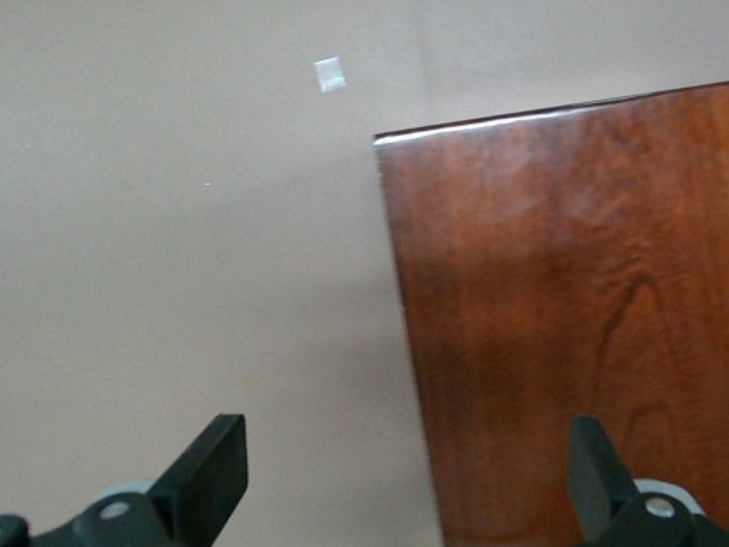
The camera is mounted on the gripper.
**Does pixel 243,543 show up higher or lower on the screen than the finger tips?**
lower

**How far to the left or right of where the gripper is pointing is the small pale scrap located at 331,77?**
left 0.102 meters

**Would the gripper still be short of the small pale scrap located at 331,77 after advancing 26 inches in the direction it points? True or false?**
false

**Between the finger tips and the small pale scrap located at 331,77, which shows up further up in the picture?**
the small pale scrap located at 331,77

